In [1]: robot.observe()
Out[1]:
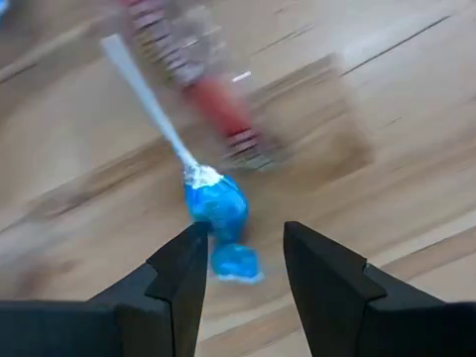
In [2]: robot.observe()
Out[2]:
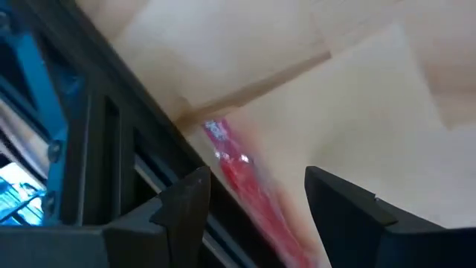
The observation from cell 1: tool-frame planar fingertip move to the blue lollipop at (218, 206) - Left: 0.01 meters and up: 0.01 meters
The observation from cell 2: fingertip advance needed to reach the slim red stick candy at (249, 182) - 0.03 meters
